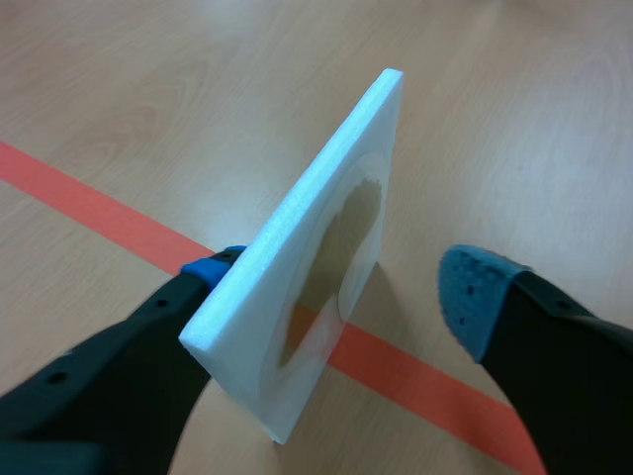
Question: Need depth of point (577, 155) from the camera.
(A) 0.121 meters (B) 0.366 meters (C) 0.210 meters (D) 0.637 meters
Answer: C

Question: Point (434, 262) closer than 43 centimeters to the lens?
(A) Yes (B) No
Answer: A

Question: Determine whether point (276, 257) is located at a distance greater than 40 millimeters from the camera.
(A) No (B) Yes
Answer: B

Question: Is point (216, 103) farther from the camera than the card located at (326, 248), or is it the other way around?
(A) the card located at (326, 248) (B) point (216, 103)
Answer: B

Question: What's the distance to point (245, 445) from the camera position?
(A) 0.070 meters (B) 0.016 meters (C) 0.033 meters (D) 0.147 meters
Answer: D

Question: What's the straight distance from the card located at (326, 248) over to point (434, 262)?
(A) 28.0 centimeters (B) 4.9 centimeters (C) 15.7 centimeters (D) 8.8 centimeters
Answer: D

